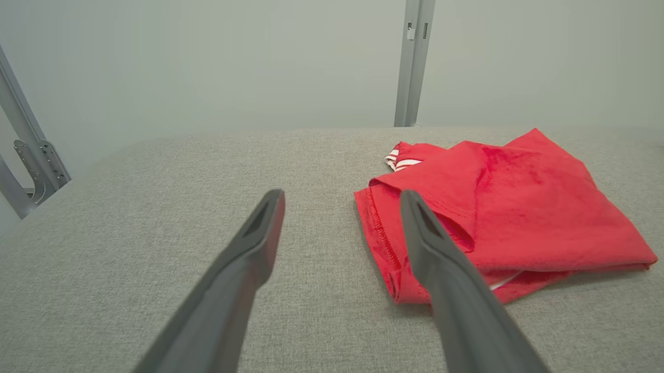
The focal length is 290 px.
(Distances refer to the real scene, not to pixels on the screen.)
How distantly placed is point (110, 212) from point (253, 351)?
238 millimetres

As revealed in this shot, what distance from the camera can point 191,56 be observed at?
0.71m

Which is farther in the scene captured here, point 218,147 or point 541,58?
point 541,58

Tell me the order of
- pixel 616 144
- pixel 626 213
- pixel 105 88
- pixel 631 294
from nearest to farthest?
pixel 631 294 < pixel 626 213 < pixel 616 144 < pixel 105 88

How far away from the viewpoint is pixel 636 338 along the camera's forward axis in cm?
18.9

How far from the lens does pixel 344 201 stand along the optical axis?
1.001ft

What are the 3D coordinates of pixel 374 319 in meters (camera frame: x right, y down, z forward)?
(0.030, 0.094, 0.206)

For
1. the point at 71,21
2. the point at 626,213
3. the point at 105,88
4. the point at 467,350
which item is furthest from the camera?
the point at 105,88

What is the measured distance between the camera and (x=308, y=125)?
2.688ft

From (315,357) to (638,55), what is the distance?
1138mm

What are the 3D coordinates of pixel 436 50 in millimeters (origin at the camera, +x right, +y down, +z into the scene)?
(269, -351, 735)

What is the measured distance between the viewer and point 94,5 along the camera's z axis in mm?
630

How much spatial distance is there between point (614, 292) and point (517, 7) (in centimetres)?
74.0

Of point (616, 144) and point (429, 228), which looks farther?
point (616, 144)

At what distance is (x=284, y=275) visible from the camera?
0.23 metres

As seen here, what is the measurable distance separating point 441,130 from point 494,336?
0.46 metres

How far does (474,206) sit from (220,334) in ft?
0.72

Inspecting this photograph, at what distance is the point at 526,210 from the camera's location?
0.23 meters

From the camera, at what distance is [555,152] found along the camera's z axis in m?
0.28

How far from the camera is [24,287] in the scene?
23.2cm

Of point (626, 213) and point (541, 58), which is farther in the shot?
point (541, 58)

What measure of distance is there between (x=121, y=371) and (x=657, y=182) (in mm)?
566

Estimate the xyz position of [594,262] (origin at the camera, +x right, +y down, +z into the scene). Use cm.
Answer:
(19.2, 5.6, 20.5)
